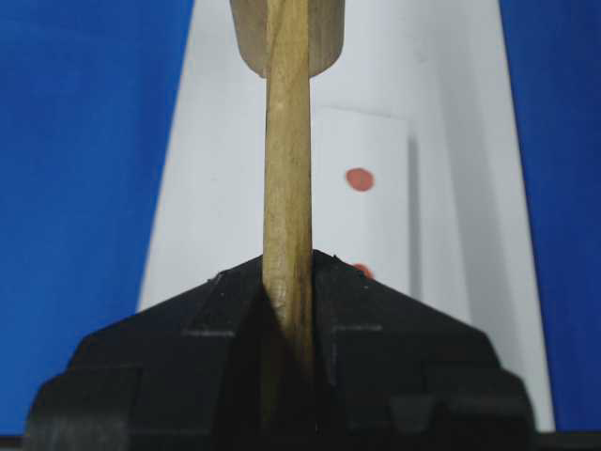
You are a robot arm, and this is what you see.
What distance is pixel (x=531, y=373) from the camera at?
32.8 cm
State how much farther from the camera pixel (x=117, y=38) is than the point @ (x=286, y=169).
25.8 cm
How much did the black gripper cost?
Can't tell from the photo.
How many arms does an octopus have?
An octopus has eight arms.
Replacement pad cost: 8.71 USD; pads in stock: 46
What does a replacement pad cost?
A replacement pad costs 8.71 USD.
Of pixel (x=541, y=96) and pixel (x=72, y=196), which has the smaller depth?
pixel (x=72, y=196)
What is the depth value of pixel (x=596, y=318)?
34.9 cm
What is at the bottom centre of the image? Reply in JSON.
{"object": "black gripper"}
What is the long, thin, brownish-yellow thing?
A wooden-looking stick or strip
